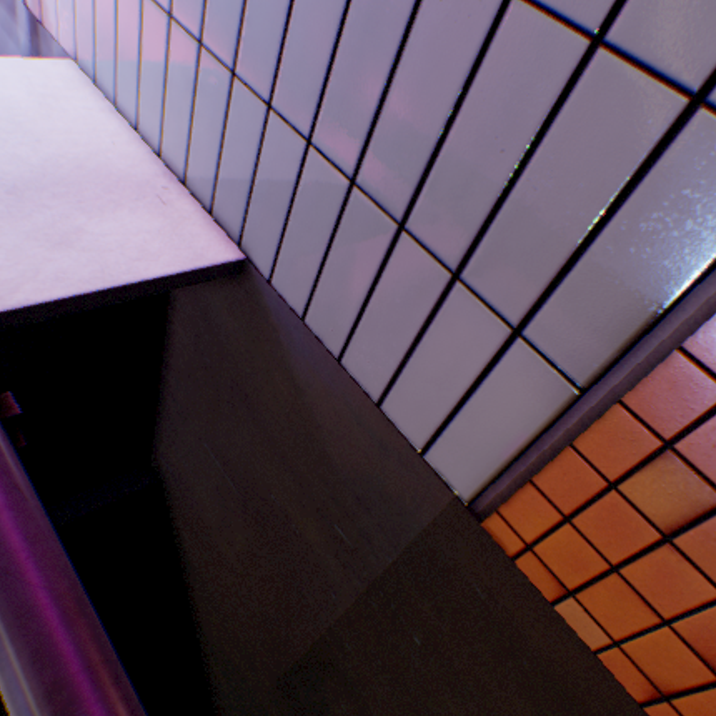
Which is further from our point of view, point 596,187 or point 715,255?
point 596,187

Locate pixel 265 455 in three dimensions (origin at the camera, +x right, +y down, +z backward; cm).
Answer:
(-56, 59, -316)

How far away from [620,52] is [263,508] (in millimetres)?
2962

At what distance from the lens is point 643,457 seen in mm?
1538

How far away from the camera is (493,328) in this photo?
5.79 feet

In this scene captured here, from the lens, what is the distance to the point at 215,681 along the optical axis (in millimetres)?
5577

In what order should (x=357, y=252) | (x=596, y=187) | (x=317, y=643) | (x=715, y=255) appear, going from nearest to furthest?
1. (x=715, y=255)
2. (x=596, y=187)
3. (x=357, y=252)
4. (x=317, y=643)

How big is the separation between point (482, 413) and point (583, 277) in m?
0.60

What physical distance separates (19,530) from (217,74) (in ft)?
6.91

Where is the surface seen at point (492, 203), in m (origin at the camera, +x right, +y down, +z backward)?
(0.40, -0.46, -1.64)

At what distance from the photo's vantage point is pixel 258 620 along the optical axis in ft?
13.4

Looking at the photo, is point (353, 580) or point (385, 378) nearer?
point (385, 378)

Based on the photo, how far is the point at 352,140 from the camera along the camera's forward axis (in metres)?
1.96

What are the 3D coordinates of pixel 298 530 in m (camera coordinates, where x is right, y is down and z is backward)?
(-0.36, 1.04, -3.15)

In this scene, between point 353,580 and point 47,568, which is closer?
point 47,568

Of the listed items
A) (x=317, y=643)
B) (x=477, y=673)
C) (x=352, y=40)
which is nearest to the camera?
(x=352, y=40)

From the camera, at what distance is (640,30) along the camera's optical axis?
1.26m

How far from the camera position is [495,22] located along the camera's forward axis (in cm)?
148

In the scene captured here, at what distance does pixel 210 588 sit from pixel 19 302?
3.56m

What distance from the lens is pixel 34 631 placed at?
3.21 feet

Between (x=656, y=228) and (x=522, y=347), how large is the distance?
50 cm

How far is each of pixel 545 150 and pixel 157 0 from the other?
7.09 feet

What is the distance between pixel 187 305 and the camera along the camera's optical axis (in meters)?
3.32
